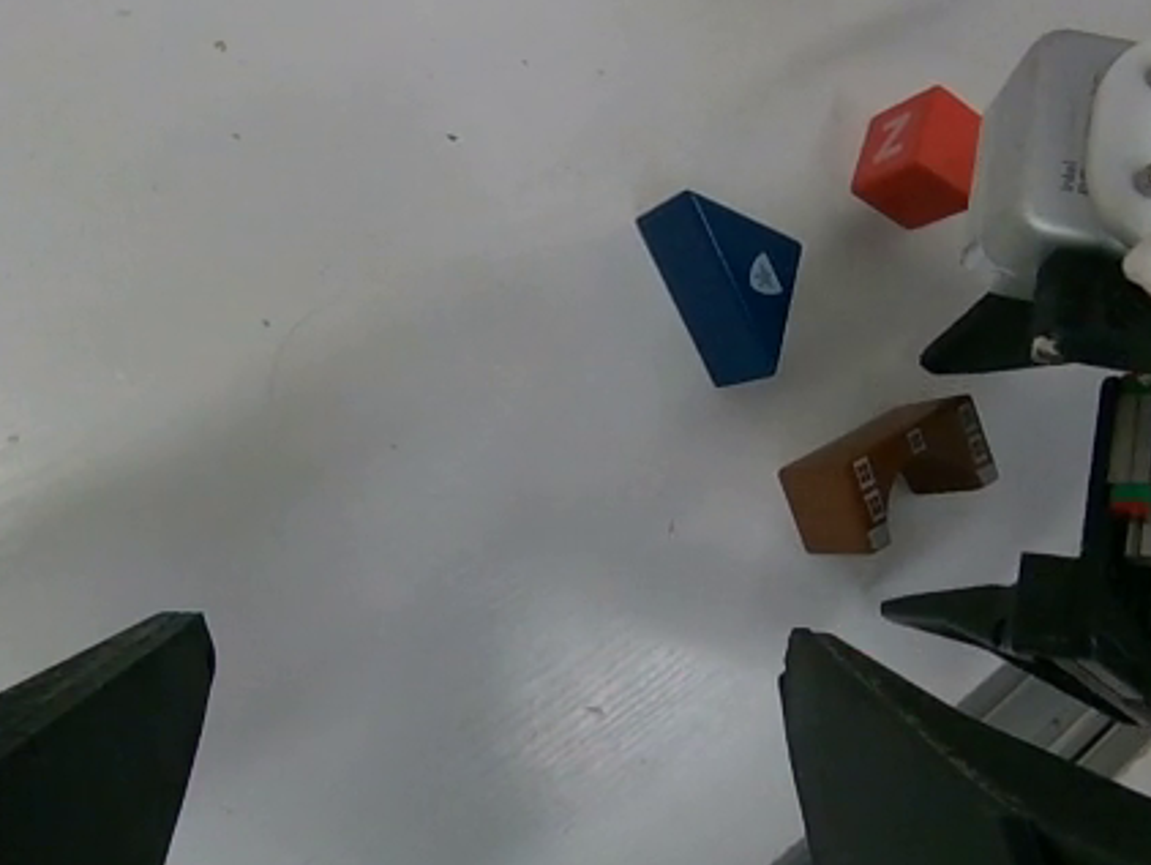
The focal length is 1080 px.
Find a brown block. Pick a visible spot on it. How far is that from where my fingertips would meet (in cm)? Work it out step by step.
Where the fingertips would meet: at (488, 648), depth ≈ 14.9 cm
Brown block: at (928, 443), depth ≈ 33.1 cm
Forward = object depth - fingertip depth = 33.1 - 14.9 = 18.2 cm
Right of the fingertips ≈ 12.9 cm
Down from the fingertips ≈ -4.3 cm
Straight-line distance = √(forward² + right² + down²) = √(18.2² + 12.9² + (-4.3)²) = 22.7 cm
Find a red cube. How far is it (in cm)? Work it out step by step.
Position in the image: (917, 162)
Edges: (900, 226), (939, 89)
Span in pixels = √((939 - 900)² + (226 - 89)²) = 142 px
Physical span ≈ 4.4 cm
Distance = focal length × physical span / span in pixels = 1080 × 4.4 / 142 = 33.5 cm
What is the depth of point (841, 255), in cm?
35.1
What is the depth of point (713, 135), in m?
0.331
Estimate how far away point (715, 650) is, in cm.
32.6
